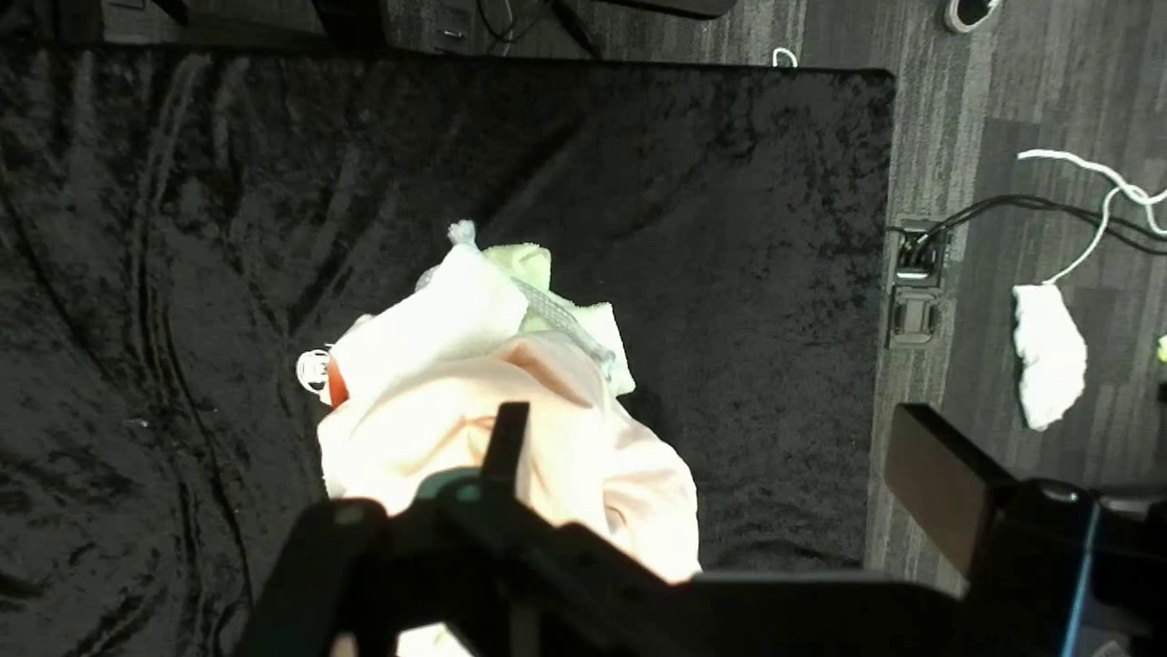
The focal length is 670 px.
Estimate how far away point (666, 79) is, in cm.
49.2
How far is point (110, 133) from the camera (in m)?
0.428
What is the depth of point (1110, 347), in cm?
179.0
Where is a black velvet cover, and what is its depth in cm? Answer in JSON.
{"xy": [237, 188], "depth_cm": 44.8}
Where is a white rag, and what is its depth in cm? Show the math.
Location: (1047, 338)
Edges: (1044, 284), (1057, 419)
Size in pixels = sqrt((1057 - 1044)^2 + (419 - 284)^2) = 136 px
True size: about 36.7 cm
Distance from the camera = focal length * true size / size in pixels = 670 * 36.7 / 136 = 180.8 cm
